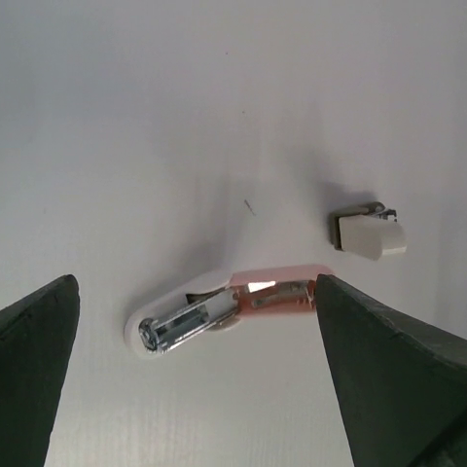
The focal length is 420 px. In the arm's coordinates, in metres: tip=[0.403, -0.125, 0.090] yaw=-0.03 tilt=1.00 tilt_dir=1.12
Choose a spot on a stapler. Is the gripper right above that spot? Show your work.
Stapler: pixel (225, 311)
Where the gripper would land: (113, 269)
Offset right in the picture ≈ 0.055 m
Offset up in the picture ≈ -0.023 m
Picture right, in the arm's axes = (cos(yaw), sin(yaw)) = (cos(-0.03), sin(-0.03)) = (1.000, -0.030)
Picture up, in the arm's axes = (-sin(yaw), cos(yaw)) = (0.030, 1.000)
Move = offset right * picture right + offset up * picture up = 0.055 * (1.000, -0.030) + (-0.023) * (0.030, 1.000) = (0.054, -0.025) m
New position = tip + move = (0.403, -0.125) + (0.054, -0.025) = (0.457, -0.150) m
Length of the move = sqrt(0.054^2 + (-0.025)^2) = 0.060 m
Lined up (within 0.02 m)? 0.060 >= 0.02, so no
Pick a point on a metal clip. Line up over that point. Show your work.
Metal clip: pixel (369, 234)
Where the gripper would land: (113, 269)
Offset right in the picture ≈ 0.148 m
Offset up in the picture ≈ 0.017 m
Picture right, in the arm's axes = (cos(yaw), sin(yaw)) = (cos(-0.03), sin(-0.03)) = (1.000, -0.030)
Picture up, in the arm's axes = (-sin(yaw), cos(yaw)) = (0.030, 1.000)
Move = offset right * picture right + offset up * picture up = 0.148 * (1.000, -0.030) + 0.017 * (0.030, 1.000) = (0.149, 0.013) m
New position = tip + move = (0.403, -0.125) + (0.149, 0.013) = (0.552, -0.112) m
Length of the move = sqrt(0.149^2 + 0.013^2) = 0.150 m
Lined up before moving (within 0.02 m)? 0.150 >= 0.02, so no
